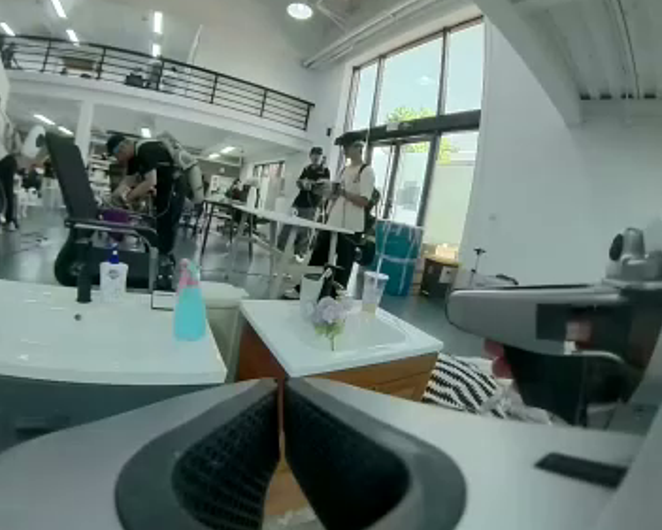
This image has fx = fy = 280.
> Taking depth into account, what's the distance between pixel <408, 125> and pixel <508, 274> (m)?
It comes to 3.01 m.
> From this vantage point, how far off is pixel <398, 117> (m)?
Depth: 4.88 m.
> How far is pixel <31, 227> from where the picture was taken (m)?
2.55 m, roughly.
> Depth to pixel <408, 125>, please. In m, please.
About 4.70 m from the camera.
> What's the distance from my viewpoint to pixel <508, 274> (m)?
The camera is 3.24 m from pixel <508, 274>.
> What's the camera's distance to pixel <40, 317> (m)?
Roughly 0.47 m.
